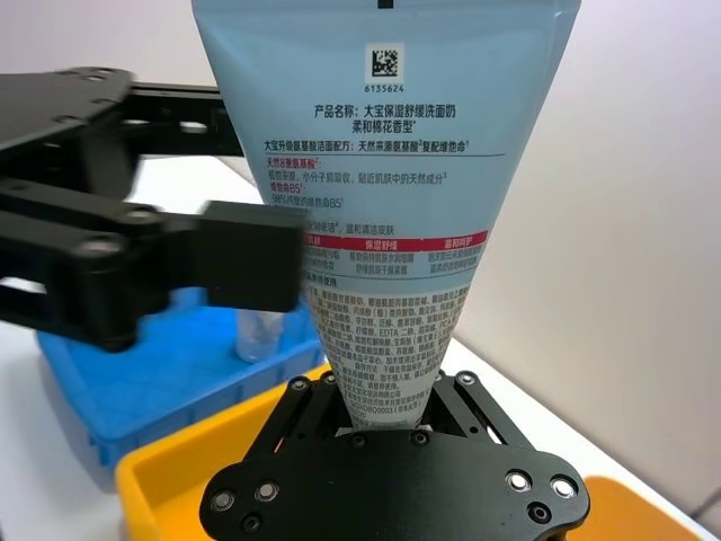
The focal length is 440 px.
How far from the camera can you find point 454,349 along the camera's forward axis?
23.28 inches

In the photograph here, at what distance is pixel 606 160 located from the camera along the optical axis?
425 millimetres

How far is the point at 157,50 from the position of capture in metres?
0.729

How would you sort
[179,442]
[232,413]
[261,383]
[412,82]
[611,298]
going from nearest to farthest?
[412,82]
[179,442]
[232,413]
[261,383]
[611,298]

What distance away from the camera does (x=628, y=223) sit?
1.412 feet

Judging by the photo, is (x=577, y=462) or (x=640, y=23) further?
(x=577, y=462)

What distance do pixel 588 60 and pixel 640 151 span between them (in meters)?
0.098

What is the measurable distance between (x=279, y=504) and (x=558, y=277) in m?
0.463

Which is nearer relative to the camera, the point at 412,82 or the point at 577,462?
the point at 412,82

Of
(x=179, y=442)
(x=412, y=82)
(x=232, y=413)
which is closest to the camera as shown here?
(x=412, y=82)

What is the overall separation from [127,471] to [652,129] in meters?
0.502

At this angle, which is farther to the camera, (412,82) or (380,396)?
(380,396)

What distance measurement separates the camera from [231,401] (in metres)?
0.397

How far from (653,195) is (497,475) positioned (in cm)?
40.0

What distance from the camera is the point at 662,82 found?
1.240 feet

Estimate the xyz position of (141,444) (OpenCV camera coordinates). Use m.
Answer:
(-0.171, 0.136, 0.340)

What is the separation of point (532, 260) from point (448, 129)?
46.6 centimetres

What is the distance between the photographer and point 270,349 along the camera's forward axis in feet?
1.576

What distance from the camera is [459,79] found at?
7.9 centimetres

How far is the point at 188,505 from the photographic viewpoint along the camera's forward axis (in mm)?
347

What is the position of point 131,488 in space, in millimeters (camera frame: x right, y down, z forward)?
(-151, 143, 286)

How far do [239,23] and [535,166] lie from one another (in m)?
0.452

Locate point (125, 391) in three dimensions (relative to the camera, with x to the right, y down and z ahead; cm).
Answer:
(-22.8, 11.7, 42.3)
